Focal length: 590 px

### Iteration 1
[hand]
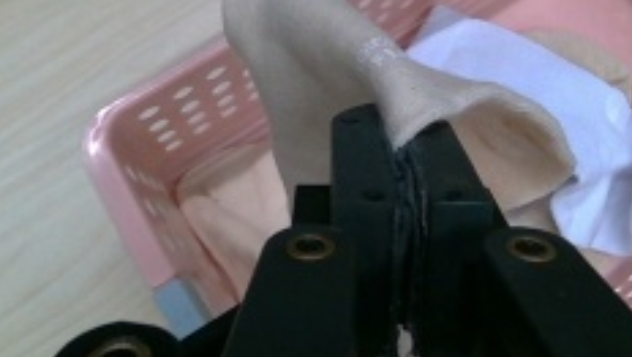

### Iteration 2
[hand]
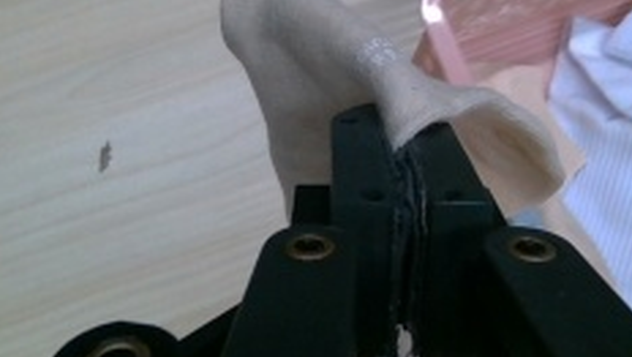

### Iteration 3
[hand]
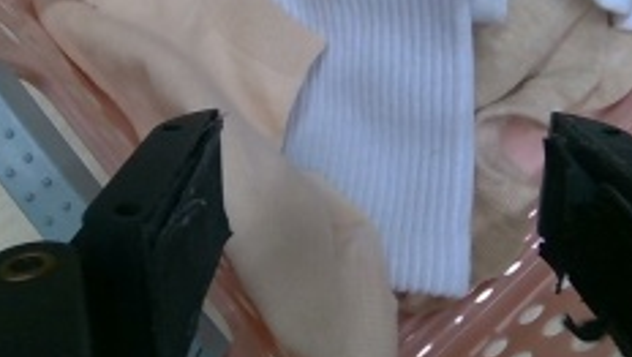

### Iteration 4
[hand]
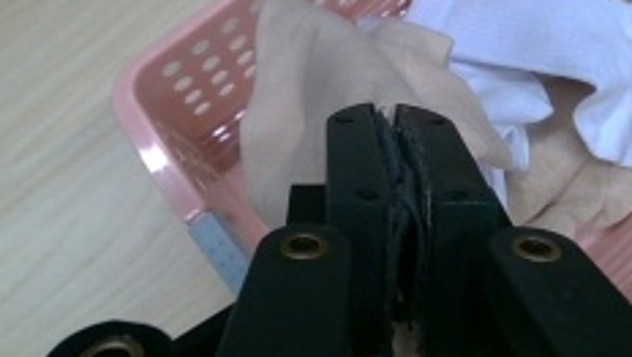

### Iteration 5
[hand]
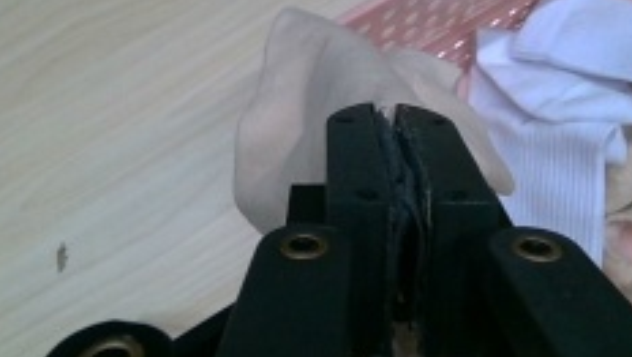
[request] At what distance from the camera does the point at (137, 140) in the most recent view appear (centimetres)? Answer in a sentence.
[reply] From where the picture was taken, the point at (137, 140) in the most recent view is about 36.2 cm away.
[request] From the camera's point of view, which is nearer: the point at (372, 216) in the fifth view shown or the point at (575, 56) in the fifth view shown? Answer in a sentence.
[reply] Between the point at (372, 216) in the fifth view shown and the point at (575, 56) in the fifth view shown, the one more in the foreground is the point at (372, 216) in the fifth view shown.
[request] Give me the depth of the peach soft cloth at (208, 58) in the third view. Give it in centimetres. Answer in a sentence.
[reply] The range from the camera to the peach soft cloth at (208, 58) in the third view is 18.6 cm.
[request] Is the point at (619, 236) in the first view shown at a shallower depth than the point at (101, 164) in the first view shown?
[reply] no
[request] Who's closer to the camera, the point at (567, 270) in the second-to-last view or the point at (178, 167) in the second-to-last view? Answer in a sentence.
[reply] Between the point at (567, 270) in the second-to-last view and the point at (178, 167) in the second-to-last view, the one more in the foreground is the point at (567, 270) in the second-to-last view.
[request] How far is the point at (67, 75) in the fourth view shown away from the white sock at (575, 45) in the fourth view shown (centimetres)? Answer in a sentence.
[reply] A string stretched from the point at (67, 75) in the fourth view shown to the white sock at (575, 45) in the fourth view shown would measure 26.0 cm.
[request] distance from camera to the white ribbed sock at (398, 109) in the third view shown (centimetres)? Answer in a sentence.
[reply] The image puts the white ribbed sock at (398, 109) in the third view shown at a depth of 18.3 cm.
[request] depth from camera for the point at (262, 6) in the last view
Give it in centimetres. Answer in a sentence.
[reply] The estimated depth of the point at (262, 6) in the last view from the camera is 38.1 cm.
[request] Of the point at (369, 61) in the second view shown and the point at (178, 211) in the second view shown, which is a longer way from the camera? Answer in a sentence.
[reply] Ranking the point at (369, 61) in the second view shown and the point at (178, 211) in the second view shown by depth, the farther comes out as the point at (178, 211) in the second view shown.
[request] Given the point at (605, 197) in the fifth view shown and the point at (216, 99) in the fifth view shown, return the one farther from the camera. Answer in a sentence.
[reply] Checking the point at (605, 197) in the fifth view shown against the point at (216, 99) in the fifth view shown, the farther from the camera turns out to be the point at (216, 99) in the fifth view shown.
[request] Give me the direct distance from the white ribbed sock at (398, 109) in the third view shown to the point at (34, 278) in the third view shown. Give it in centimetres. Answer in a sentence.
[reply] distance from the white ribbed sock at (398, 109) in the third view shown to the point at (34, 278) in the third view shown is roughly 13.4 cm
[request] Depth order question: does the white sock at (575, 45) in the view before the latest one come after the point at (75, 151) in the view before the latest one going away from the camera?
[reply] no
